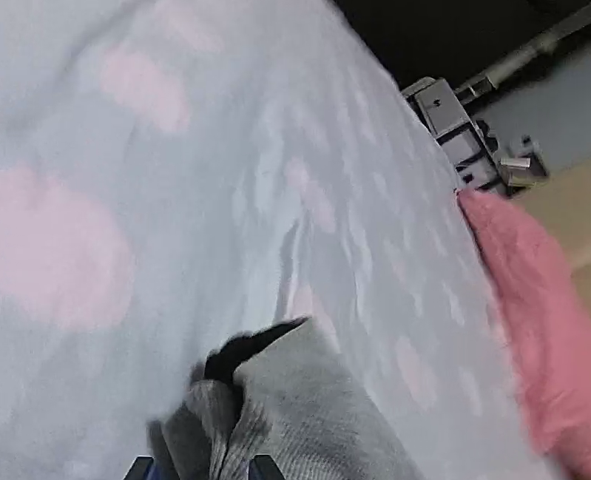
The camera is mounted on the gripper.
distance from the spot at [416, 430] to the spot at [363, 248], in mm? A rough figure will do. 169
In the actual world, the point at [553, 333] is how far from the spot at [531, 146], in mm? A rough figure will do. 1368
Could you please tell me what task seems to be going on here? The gripper seems to be handling or about to pick up a grey piece of fabric.
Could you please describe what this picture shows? A grey piece of fabric lies on a pale sheet with pink spots, with a pink cloth item at the right and some blurry objects in the background.
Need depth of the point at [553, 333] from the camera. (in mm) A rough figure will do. 977
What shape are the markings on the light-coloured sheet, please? Roundish spots
